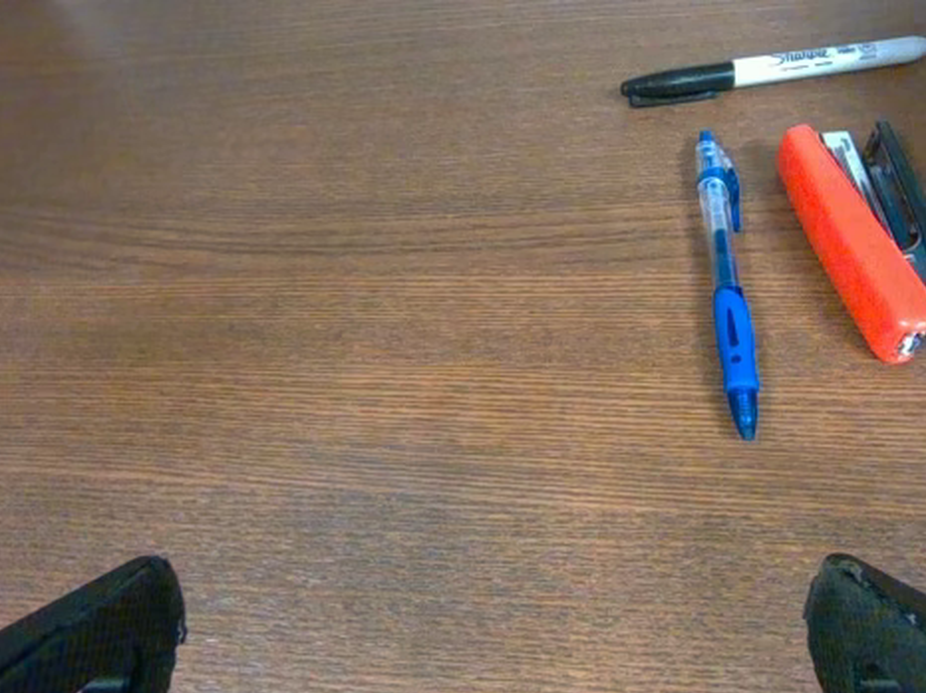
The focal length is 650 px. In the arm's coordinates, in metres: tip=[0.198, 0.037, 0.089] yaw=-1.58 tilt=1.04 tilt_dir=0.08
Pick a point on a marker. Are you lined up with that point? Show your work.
Marker: at (692, 82)
Going straight down, the gripper lands at: (556, 677)
Gap right in the image ≈ 0.074 m
Gap up in the image ≈ 0.245 m
Image right, in the arm's axes = (cos(yaw), sin(yaw)) = (cos(-1.58), sin(-1.58)) = (-0.009, -1.000)
Image up, in the arm's axes = (-sin(yaw), cos(yaw)) = (1.000, -0.009)
Move = gap right * image right + gap up * image up = 0.074 * (-0.009, -1.000) + 0.245 * (1.000, -0.009) = (0.244, -0.076) m
Goal = tip + move = (0.198, 0.037) + (0.244, -0.076) = (0.442, -0.039) m
Distance to move = sqrt(0.244^2 + (-0.076)^2) = 0.256 m
Lined up (within 0.02 m)? 0.256 >= 0.02, so no
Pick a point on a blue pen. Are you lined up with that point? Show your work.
Blue pen: at (720, 179)
Going straight down, the gripper lands at: (556, 677)
Gap right in the image ≈ 0.074 m
Gap up in the image ≈ 0.179 m
Image right, in the arm's axes = (cos(yaw), sin(yaw)) = (cos(-1.58), sin(-1.58)) = (-0.009, -1.000)
Image up, in the arm's axes = (-sin(yaw), cos(yaw)) = (1.000, -0.009)
Move = gap right * image right + gap up * image up = 0.074 * (-0.009, -1.000) + 0.179 * (1.000, -0.009) = (0.178, -0.076) m
Goal = tip + move = (0.198, 0.037) + (0.178, -0.076) = (0.376, -0.039) m
Distance to move = sqrt(0.178^2 + (-0.076)^2) = 0.194 m
Lined up (within 0.02 m)? 0.194 >= 0.02, so no
